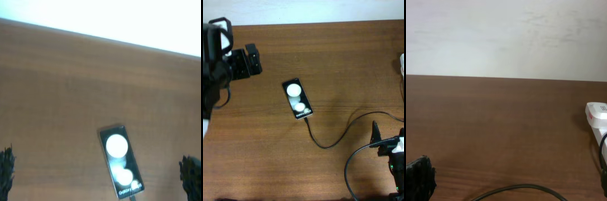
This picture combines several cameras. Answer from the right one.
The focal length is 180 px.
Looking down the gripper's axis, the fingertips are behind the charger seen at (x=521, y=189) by 12 cm.
